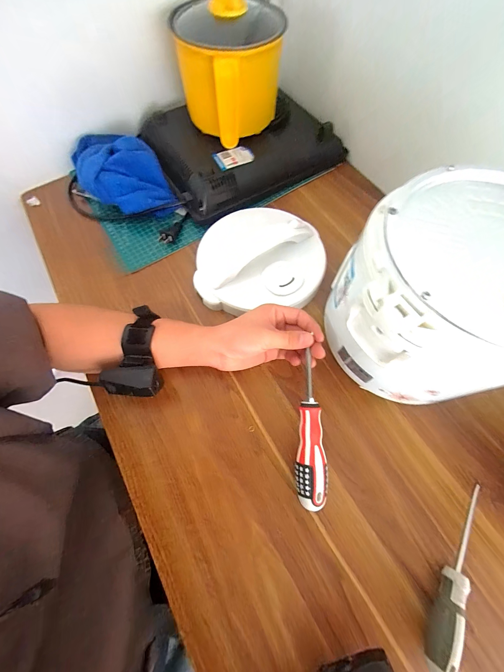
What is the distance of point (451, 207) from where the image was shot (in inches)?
9.47

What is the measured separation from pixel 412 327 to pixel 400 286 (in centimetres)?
3.3

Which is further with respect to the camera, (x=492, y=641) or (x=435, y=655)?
(x=492, y=641)

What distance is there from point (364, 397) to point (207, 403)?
210 millimetres

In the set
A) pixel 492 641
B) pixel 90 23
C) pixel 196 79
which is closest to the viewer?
pixel 492 641

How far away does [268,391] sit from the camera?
0.363m

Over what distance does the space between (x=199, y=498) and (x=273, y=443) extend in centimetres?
10.8

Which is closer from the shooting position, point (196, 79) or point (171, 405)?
point (171, 405)

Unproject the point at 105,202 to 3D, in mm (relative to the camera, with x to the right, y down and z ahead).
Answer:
(-267, -243, 484)

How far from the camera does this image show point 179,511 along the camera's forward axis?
0.309 metres

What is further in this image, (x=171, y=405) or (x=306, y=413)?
(x=171, y=405)

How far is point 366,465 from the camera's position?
1.065 ft

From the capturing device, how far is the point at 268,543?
0.294 metres

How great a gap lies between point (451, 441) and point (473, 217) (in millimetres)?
261

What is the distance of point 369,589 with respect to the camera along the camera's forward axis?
27.7cm

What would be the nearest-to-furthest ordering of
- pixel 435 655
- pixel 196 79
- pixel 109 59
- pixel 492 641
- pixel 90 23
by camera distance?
pixel 435 655, pixel 492 641, pixel 196 79, pixel 90 23, pixel 109 59

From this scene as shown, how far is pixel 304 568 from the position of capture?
0.928ft

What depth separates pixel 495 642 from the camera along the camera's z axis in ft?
0.909

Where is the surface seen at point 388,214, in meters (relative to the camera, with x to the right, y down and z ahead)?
(0.116, -0.103, 0.226)

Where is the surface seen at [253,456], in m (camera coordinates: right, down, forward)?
(0.002, 0.150, 0.329)

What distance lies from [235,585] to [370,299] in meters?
0.323

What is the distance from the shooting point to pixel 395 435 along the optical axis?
33.8 cm

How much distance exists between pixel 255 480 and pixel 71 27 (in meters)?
0.816
